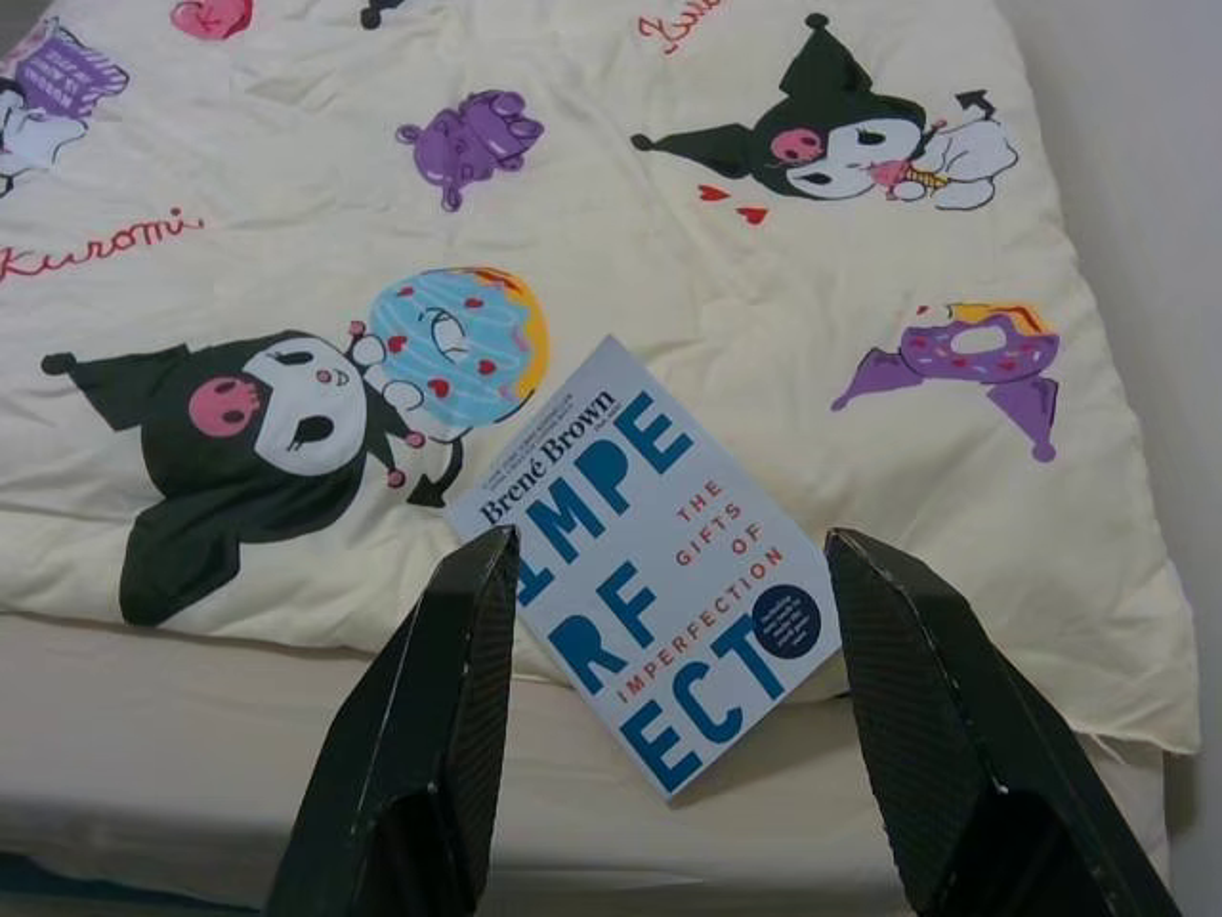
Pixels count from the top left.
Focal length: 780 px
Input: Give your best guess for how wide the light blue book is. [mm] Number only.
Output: 135
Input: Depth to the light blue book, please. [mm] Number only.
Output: 397
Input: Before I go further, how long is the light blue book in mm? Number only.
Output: 191
